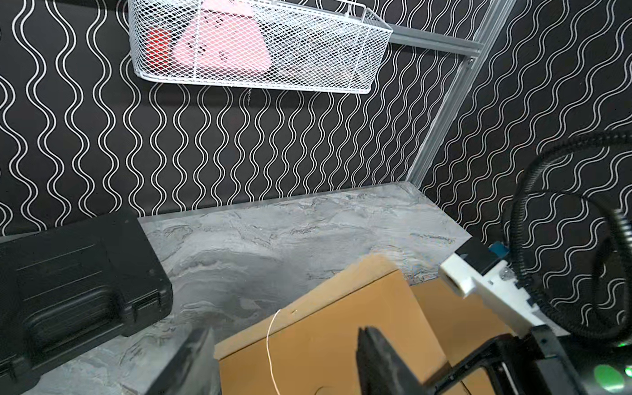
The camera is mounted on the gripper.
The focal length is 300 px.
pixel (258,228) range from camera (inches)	25
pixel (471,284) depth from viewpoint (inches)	12
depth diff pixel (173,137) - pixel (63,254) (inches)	6
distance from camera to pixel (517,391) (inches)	10
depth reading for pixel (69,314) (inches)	14
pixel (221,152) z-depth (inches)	24
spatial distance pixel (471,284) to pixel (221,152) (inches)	19
